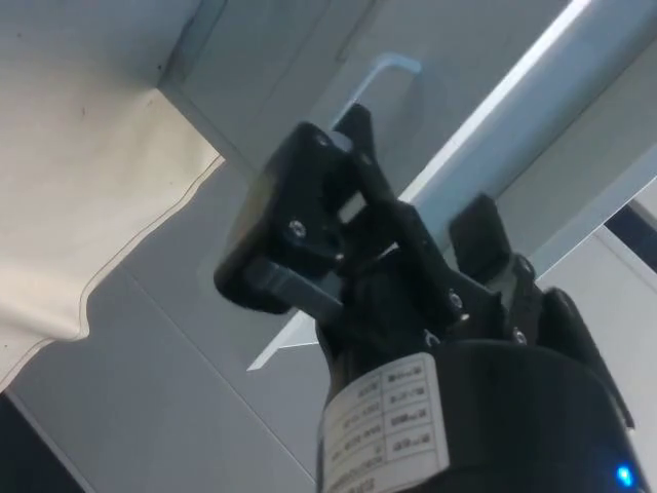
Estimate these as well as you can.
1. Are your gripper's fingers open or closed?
The gripper's fingers look open, with a gap between them.
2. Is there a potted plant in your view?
No, there isn't.
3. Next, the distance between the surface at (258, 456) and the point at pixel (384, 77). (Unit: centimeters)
118
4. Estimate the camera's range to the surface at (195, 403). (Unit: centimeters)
137
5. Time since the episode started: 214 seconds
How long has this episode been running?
214 seconds
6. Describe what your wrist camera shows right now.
My black gripper fills the middle and lower right of the view, with a white printed label on its body and a small blue light near the corner. Behind it are grey and white flat panels and edges, including a thin pale hooked shape near the top. A cream-coloured sheet with a stitched-looking edge hangs or lies on the left.
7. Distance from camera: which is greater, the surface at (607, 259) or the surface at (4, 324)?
surface at (607, 259)
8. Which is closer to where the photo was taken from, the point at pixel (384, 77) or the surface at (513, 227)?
point at pixel (384, 77)
